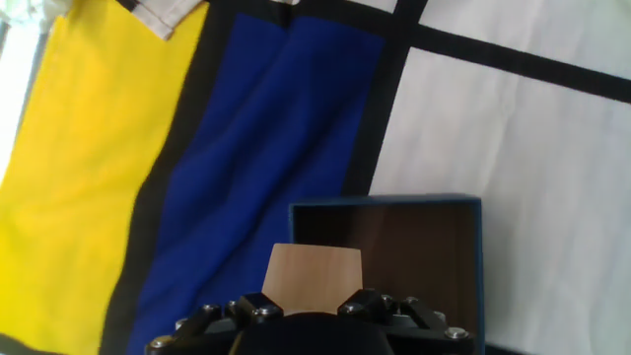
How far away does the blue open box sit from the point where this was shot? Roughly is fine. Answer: 16 inches
